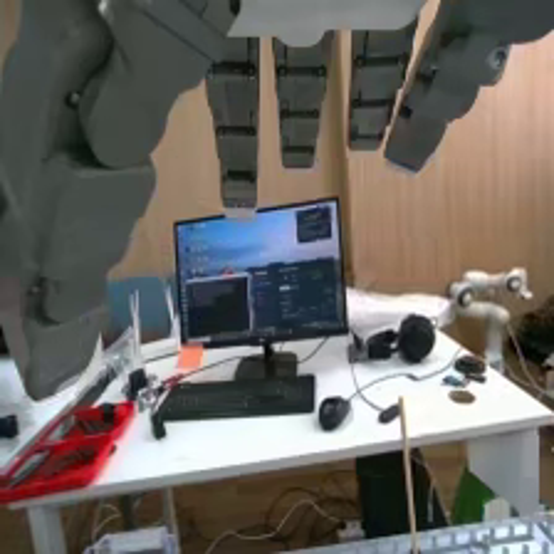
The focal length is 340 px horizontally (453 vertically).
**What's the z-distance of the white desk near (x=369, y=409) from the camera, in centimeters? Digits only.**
84.1

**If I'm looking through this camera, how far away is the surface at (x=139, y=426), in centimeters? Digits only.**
90.5

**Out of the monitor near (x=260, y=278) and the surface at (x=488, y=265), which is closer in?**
monitor near (x=260, y=278)

